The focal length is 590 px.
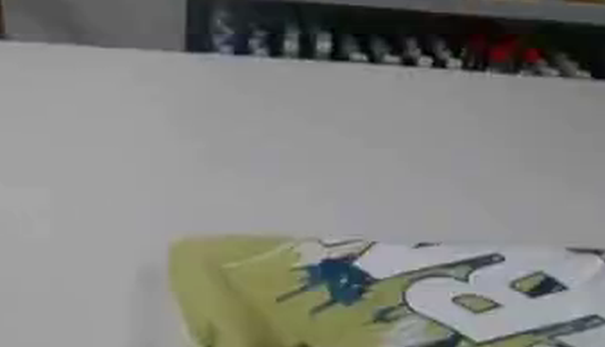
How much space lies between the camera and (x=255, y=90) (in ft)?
1.62

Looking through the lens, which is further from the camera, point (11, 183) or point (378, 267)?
point (11, 183)

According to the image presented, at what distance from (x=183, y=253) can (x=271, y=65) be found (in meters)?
0.31

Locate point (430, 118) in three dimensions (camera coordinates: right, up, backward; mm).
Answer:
(97, 41, -484)

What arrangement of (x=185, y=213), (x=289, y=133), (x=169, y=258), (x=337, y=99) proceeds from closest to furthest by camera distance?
1. (x=169, y=258)
2. (x=185, y=213)
3. (x=289, y=133)
4. (x=337, y=99)

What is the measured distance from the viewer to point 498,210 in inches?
14.57

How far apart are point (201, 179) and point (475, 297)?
168 millimetres

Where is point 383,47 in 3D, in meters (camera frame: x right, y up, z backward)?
(0.181, 0.289, -1.440)

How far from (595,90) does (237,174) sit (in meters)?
0.40

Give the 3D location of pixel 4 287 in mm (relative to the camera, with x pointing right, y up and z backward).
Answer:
(-133, -50, -245)

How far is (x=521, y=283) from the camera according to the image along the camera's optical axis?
0.29 m

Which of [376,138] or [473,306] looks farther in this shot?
[376,138]

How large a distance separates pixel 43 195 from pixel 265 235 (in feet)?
0.42

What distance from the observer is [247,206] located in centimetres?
33.4

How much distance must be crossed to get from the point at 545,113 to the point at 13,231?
1.410ft

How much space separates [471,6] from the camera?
1.29 m

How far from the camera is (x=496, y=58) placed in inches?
54.47

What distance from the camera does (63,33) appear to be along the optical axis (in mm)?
1806

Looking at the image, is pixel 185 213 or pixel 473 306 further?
pixel 185 213

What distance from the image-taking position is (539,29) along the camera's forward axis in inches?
60.67

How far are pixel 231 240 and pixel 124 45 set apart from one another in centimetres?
169.3

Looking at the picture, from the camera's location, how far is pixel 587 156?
0.46m

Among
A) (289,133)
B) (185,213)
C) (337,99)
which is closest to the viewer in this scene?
(185,213)
